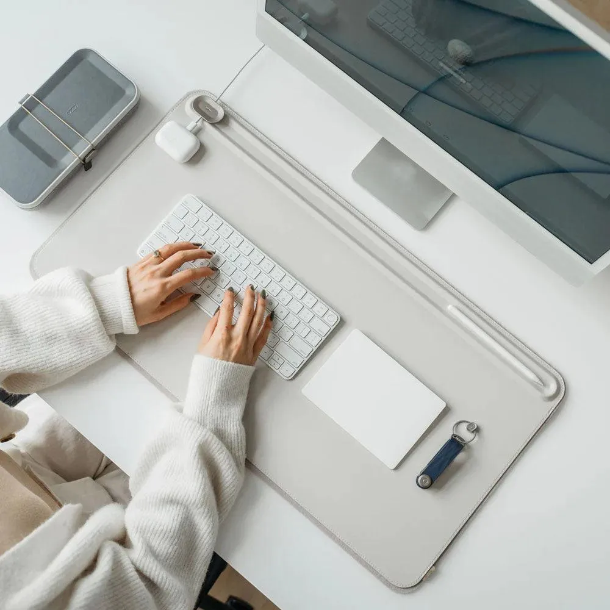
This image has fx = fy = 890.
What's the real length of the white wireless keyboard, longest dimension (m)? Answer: roughly 0.28 metres
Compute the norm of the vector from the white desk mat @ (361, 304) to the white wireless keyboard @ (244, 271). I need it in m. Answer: roughly 0.17 metres
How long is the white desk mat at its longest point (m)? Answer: roughly 0.69 metres
